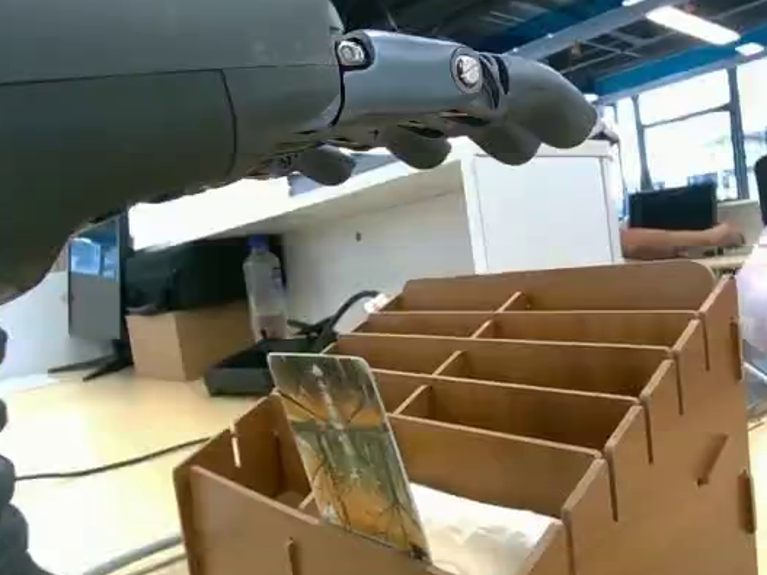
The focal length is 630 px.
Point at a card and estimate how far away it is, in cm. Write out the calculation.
Position in the image: (351, 453)
Opposite edges: (313, 353), (376, 541)
Size in pixels = √((376 - 313)² + (541 - 353)²) = 198 px
True size ≈ 5.9 cm
Distance = focal length × true size / size in pixels = 630 × 5.9 / 198 = 18.8 cm
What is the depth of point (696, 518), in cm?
20.5
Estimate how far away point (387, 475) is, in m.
0.168
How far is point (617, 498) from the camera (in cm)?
17.3
